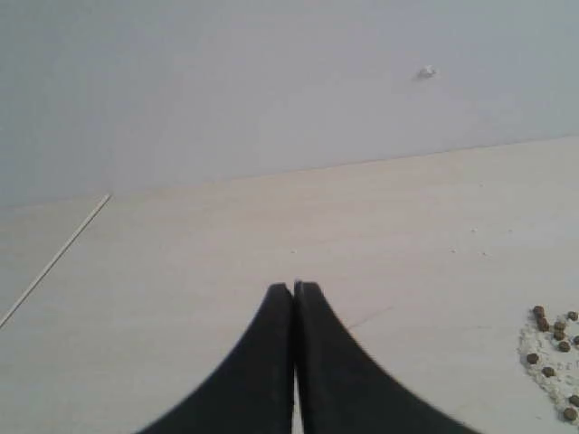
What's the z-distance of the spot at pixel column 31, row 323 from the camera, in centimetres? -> 47.6 centimetres
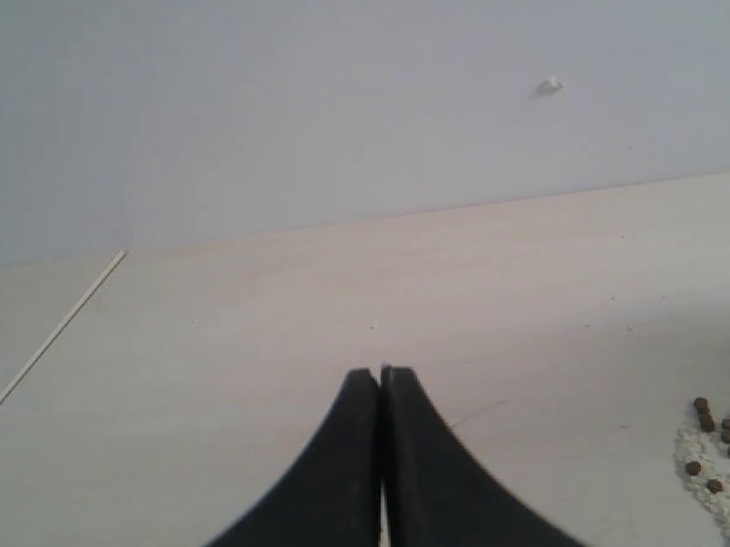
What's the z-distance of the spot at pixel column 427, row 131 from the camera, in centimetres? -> 64.8 centimetres
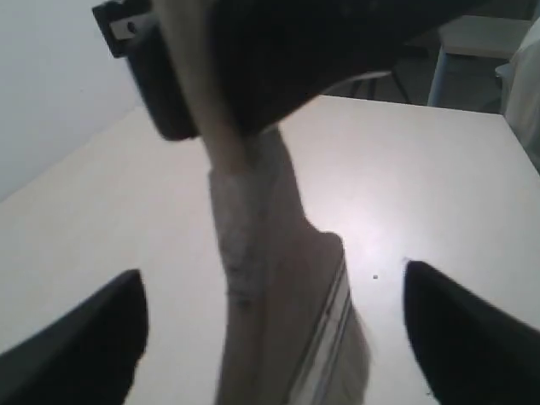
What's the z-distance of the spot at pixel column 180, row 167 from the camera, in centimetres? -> 63.4 centimetres
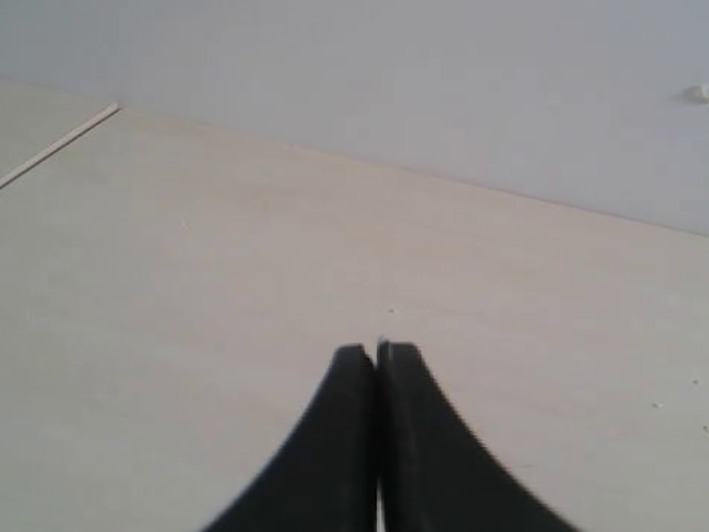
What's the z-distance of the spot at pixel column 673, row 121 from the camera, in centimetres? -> 61.0 centimetres
